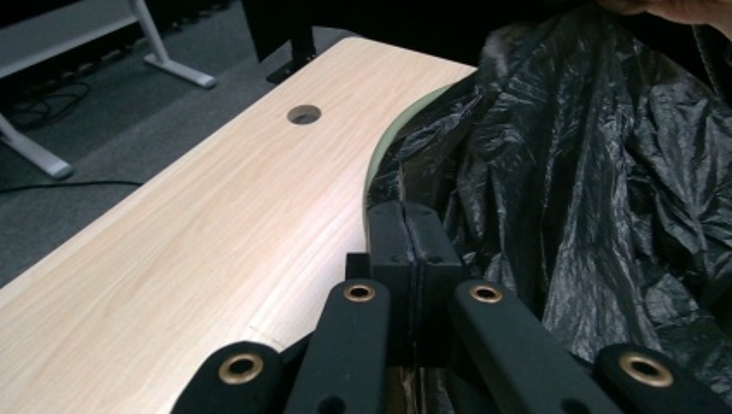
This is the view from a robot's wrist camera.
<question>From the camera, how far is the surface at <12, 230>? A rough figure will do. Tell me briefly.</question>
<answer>Somewhere near 1285 millimeters.</answer>
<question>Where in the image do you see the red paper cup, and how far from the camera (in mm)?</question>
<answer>I can't tell, because I don't see any red paper cup.</answer>
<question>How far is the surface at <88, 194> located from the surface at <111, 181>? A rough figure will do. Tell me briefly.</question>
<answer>Close to 85 millimeters.</answer>
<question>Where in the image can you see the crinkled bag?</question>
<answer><594, 192></answer>
